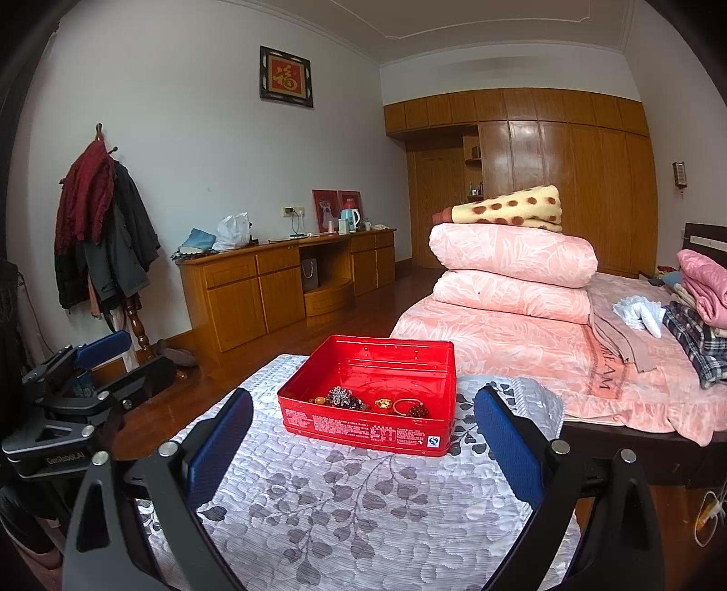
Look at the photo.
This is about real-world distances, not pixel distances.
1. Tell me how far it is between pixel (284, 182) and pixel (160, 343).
~174 cm.
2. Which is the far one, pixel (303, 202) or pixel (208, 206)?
Pixel (303, 202).
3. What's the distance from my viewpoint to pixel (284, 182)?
~232 cm.
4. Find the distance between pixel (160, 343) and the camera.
~147 cm.
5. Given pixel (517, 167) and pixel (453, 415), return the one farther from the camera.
Pixel (517, 167).
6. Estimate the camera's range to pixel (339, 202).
~294 cm.
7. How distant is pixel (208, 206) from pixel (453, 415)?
~215 cm.
